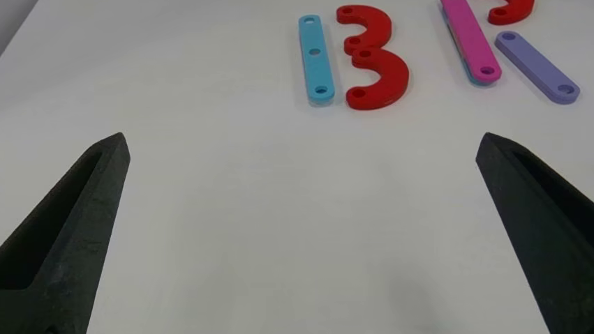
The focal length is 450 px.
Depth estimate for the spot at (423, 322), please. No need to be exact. 22 centimeters.
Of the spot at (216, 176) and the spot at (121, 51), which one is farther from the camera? The spot at (121, 51).
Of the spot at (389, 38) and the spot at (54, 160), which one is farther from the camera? The spot at (389, 38).
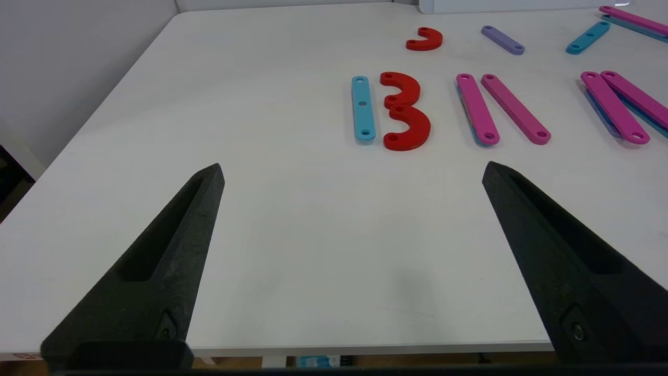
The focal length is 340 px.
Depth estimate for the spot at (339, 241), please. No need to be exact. 26 centimeters.
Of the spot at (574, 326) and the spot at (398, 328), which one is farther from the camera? The spot at (398, 328).
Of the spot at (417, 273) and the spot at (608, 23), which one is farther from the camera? The spot at (608, 23).
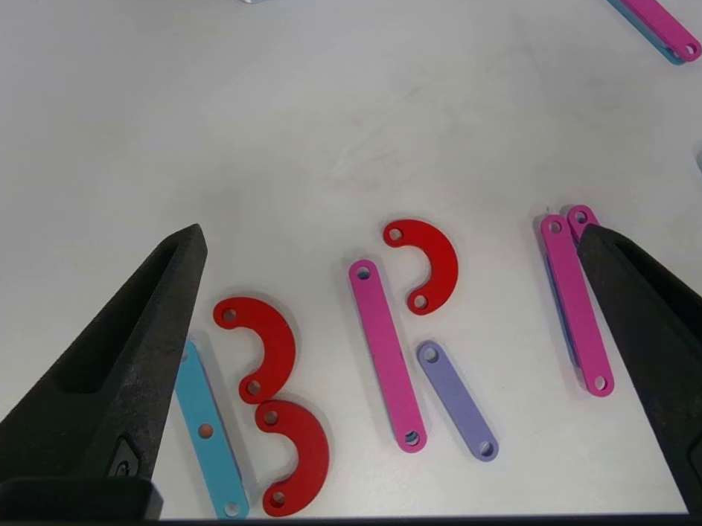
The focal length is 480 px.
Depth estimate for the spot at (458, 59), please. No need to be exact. 37 centimeters.
